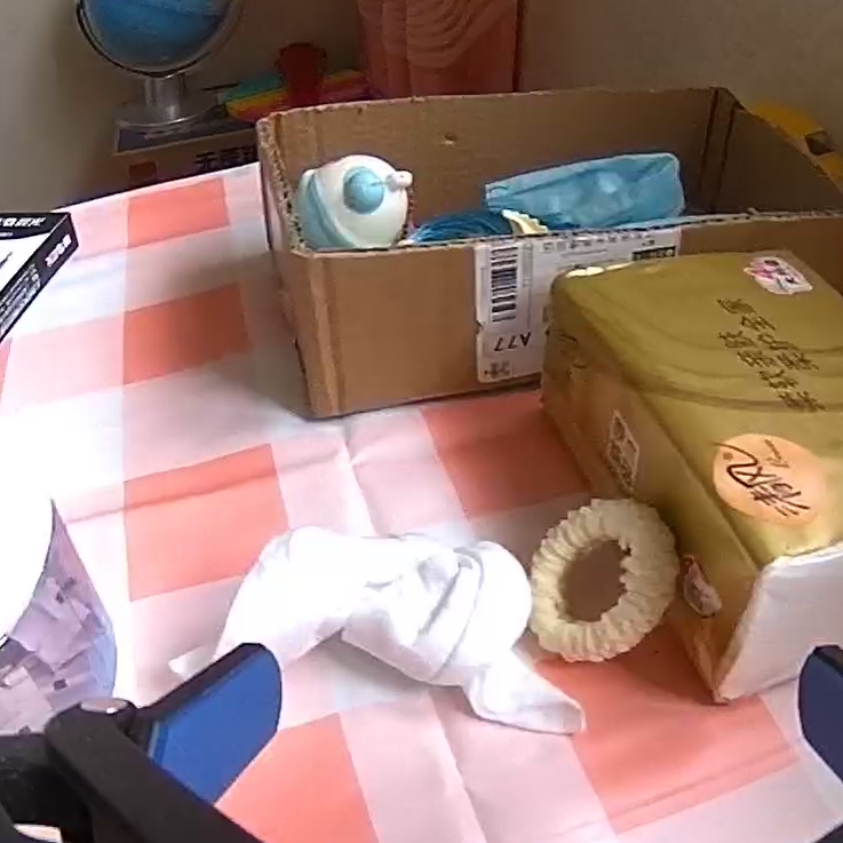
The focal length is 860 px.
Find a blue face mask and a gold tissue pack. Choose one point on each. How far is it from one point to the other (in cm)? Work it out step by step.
Blue face mask: at (622, 188), depth ~ 34.2 cm
Gold tissue pack: at (833, 502), depth ~ 20.2 cm
Difference across the image ~ 12.8 cm
Depth difference = 34.2 - 20.2 = 14.0 cm
Total distance = sqrt(difference across the image**2 + depth difference**2) = sqrt(12.8**2 + 14.0**2) = 19.0 cm
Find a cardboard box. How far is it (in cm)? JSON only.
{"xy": [426, 321], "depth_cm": 28.4}
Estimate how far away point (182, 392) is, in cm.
31.2
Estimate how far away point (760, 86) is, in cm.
54.6
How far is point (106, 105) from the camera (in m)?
1.07
